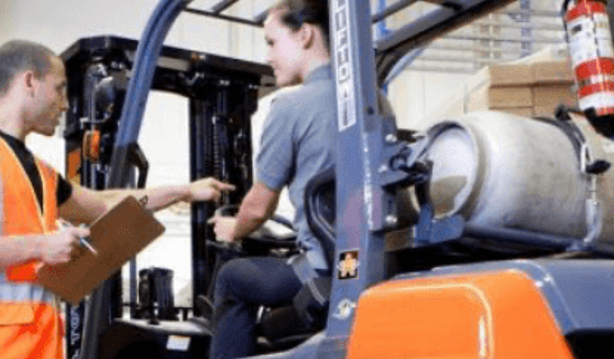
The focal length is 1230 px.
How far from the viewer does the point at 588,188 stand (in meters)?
2.93

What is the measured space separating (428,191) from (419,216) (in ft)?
0.22

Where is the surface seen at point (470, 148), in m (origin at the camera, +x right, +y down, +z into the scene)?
(0.38, -0.07, 2.86)

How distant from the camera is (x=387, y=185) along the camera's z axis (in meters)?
2.88

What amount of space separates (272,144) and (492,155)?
34.0 inches

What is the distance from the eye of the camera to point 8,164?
12.2ft

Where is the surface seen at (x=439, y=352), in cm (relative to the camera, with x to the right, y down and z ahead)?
(28, 37, 261)

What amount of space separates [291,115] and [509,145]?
0.86 metres

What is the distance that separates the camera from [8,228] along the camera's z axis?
3674 mm

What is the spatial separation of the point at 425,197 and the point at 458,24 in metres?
1.46

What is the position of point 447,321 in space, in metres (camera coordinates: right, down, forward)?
(0.30, 0.30, 2.61)

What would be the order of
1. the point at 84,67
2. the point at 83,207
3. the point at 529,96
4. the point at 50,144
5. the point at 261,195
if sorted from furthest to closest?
1. the point at 50,144
2. the point at 529,96
3. the point at 84,67
4. the point at 83,207
5. the point at 261,195

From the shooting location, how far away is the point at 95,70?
5.21 meters

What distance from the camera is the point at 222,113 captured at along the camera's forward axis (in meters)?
5.28

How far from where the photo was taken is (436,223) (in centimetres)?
285

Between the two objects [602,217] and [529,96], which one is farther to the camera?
[529,96]

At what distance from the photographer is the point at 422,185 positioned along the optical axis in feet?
9.50

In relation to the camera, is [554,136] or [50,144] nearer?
[554,136]

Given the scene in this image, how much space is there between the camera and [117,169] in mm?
4494

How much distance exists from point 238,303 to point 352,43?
1.05 meters

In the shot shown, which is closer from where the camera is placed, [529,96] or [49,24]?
[529,96]

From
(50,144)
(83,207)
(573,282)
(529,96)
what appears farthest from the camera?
(50,144)

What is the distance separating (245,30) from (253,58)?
0.39 metres
